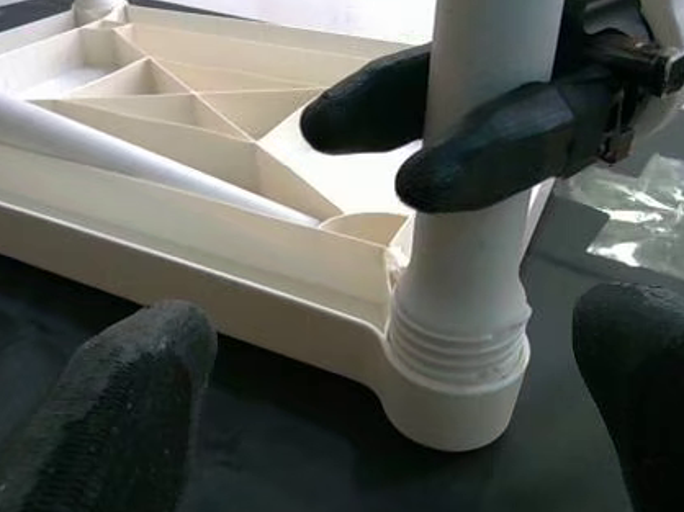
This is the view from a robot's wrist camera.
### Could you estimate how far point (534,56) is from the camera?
around 193 millimetres

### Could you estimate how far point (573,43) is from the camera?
around 213 millimetres

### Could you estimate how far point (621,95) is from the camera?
around 207 millimetres

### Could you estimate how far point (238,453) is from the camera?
around 272 millimetres

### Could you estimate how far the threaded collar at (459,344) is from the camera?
around 245 millimetres

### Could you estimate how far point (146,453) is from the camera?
around 74 millimetres

